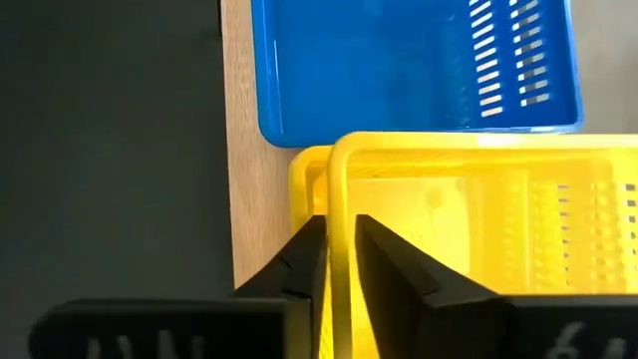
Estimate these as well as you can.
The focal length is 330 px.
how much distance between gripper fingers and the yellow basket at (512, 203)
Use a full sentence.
The Euclidean distance from the gripper fingertips to the yellow basket at (512, 203) is 120 millimeters.

